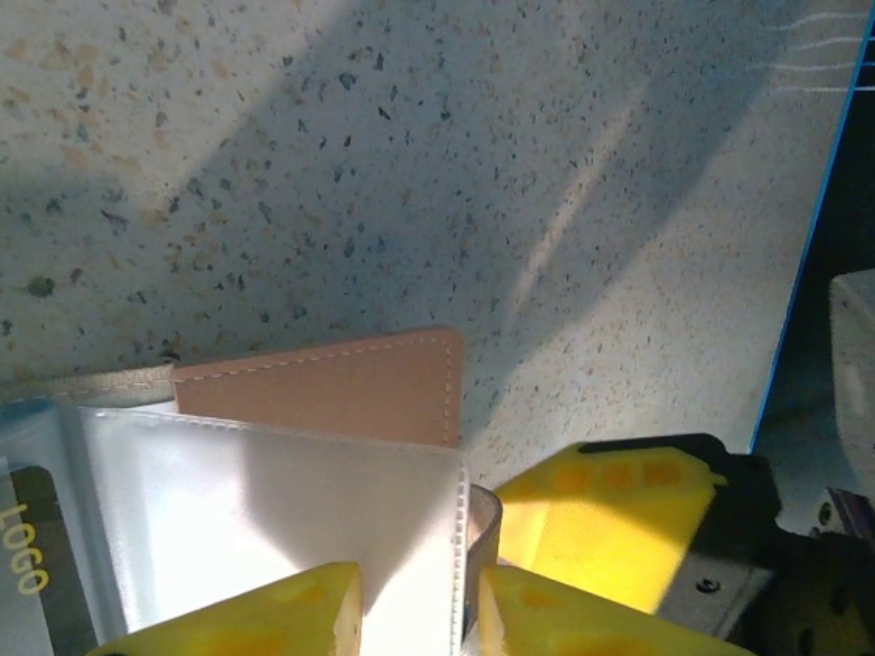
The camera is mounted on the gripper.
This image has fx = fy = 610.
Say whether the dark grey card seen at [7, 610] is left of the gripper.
Yes.
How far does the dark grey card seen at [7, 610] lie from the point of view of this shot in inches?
~3 inches.
